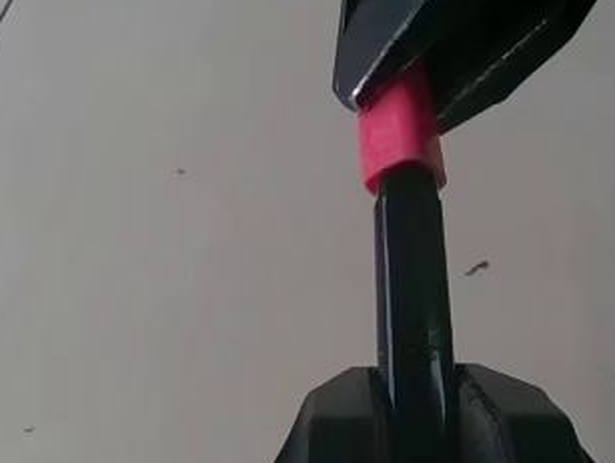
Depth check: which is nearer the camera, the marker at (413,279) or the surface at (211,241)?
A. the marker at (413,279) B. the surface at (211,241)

A. the marker at (413,279)

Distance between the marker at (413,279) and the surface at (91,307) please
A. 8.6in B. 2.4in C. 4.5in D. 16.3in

C. 4.5in

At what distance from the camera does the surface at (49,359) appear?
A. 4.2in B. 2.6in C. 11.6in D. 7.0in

D. 7.0in

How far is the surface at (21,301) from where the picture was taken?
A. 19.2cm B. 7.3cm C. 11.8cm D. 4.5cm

A. 19.2cm

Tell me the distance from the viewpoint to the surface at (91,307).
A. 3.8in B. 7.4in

B. 7.4in

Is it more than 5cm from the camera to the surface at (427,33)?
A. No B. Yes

B. Yes

